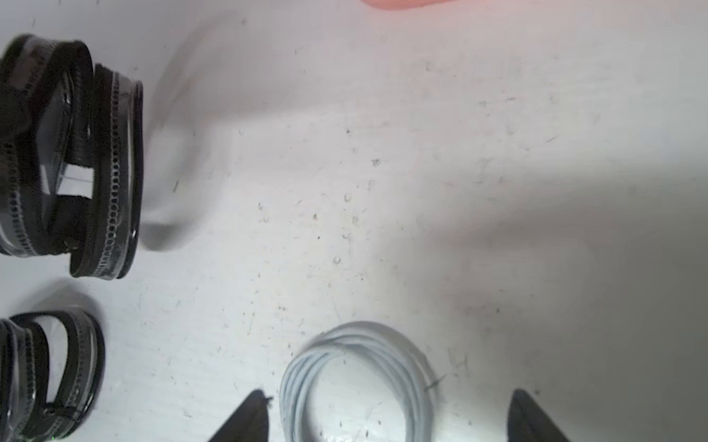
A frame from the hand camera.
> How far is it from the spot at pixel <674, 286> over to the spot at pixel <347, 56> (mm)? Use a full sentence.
The distance from the spot at pixel <674, 286> to the spot at pixel <347, 56> is 172 mm.
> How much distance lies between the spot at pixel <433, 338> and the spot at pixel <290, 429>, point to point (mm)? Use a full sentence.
The estimated distance from the spot at pixel <290, 429> to the spot at pixel <433, 338> is 77 mm.
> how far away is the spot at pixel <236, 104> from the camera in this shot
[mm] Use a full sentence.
The spot at pixel <236, 104> lies at roughly 222 mm from the camera.
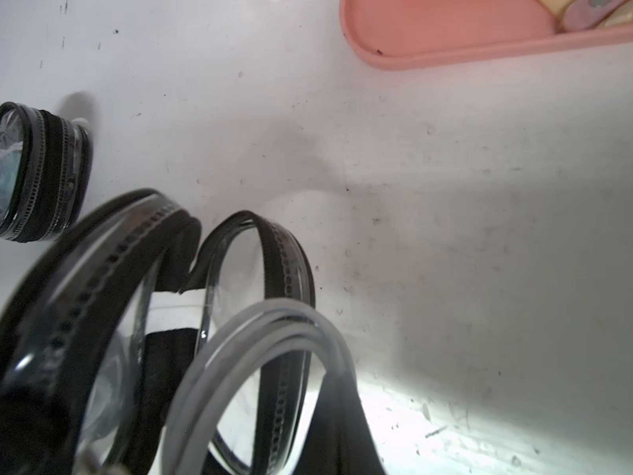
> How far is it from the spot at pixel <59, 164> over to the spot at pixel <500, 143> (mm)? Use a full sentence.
The distance from the spot at pixel <59, 164> to the spot at pixel <500, 143> is 315 mm.
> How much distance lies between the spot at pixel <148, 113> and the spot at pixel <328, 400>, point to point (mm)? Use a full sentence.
The estimated distance from the spot at pixel <328, 400> to the spot at pixel <148, 113> is 239 mm.
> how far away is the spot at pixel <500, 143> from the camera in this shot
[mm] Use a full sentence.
The spot at pixel <500, 143> lies at roughly 115 mm from the camera.
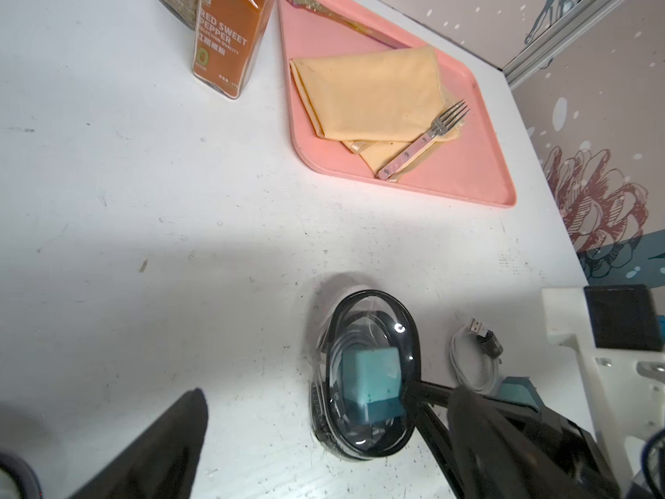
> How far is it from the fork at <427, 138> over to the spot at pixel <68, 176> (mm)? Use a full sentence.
The distance from the fork at <427, 138> to the spot at pixel <68, 176> is 357 mm.
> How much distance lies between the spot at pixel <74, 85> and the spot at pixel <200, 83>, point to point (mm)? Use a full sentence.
The estimated distance from the spot at pixel <200, 83> to the spot at pixel <74, 85> is 87 mm.
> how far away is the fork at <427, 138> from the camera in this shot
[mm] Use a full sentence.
The fork at <427, 138> lies at roughly 363 mm from the camera.
